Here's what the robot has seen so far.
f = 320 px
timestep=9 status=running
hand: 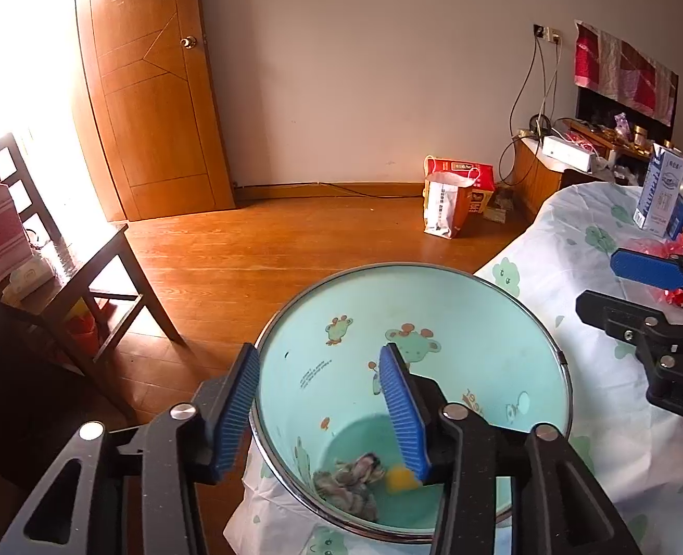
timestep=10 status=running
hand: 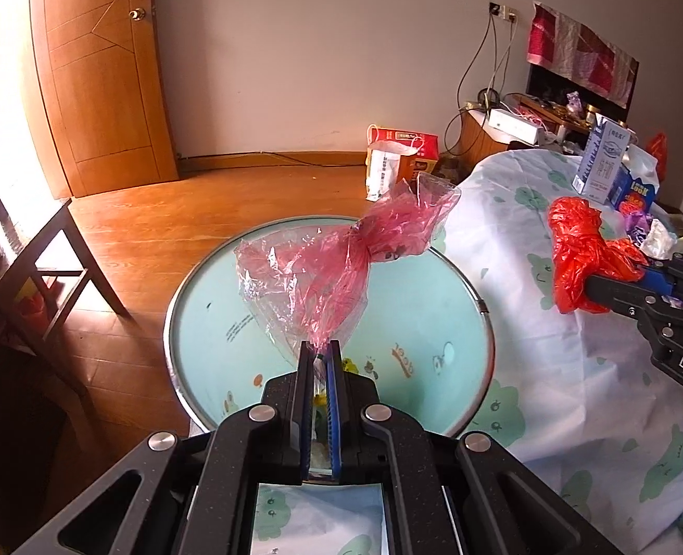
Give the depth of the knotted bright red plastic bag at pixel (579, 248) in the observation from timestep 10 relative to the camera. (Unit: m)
0.159 m

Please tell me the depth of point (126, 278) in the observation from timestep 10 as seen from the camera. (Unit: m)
1.046 m

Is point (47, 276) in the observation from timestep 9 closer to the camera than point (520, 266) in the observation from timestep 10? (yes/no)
no

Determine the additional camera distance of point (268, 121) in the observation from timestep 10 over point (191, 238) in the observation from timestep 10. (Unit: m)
0.304 m

